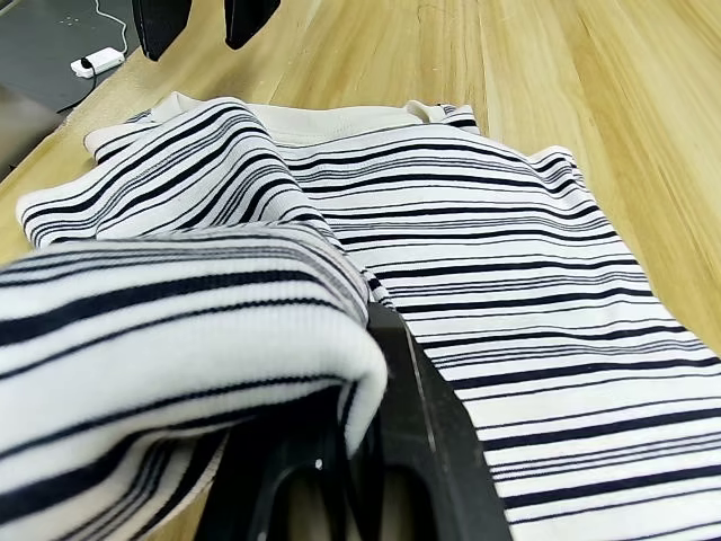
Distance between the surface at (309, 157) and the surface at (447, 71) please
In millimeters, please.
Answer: 168 mm
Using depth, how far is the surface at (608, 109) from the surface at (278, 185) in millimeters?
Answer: 276 mm
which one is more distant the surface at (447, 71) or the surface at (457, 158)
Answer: the surface at (447, 71)
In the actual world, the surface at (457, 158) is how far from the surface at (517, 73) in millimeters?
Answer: 162 mm
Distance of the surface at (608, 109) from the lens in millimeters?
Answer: 269 mm
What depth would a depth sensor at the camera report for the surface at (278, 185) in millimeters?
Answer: 154 mm
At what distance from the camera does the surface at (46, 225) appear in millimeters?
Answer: 154 mm
